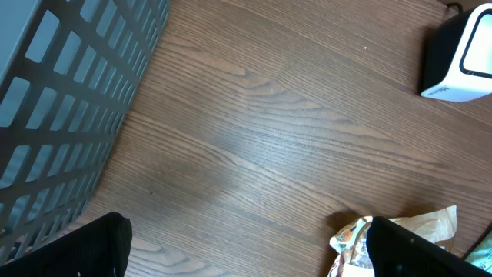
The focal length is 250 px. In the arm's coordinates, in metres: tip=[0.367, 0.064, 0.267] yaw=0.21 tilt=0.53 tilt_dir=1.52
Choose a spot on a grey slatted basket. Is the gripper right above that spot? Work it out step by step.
Grey slatted basket: at (78, 46)
Where the gripper would land: (218, 171)
Offset right in the picture ≈ -0.100 m
Offset up in the picture ≈ 0.096 m
Picture right, in the arm's axes = (cos(yaw), sin(yaw)) = (cos(0.21), sin(0.21)) = (0.978, 0.208)
Picture up, in the arm's axes = (-sin(yaw), cos(yaw)) = (-0.208, 0.978)
Move = offset right × picture right + offset up × picture up = -0.100 × (0.978, 0.208) + 0.096 × (-0.208, 0.978) = (-0.118, 0.073) m
New position = tip + move = (0.367, 0.064) + (-0.118, 0.073) = (0.249, 0.137) m
Distance to move = √((-0.118)² + 0.073²) = 0.139 m
Lined up (within 0.02 m)? 0.139 ≥ 0.02, so no
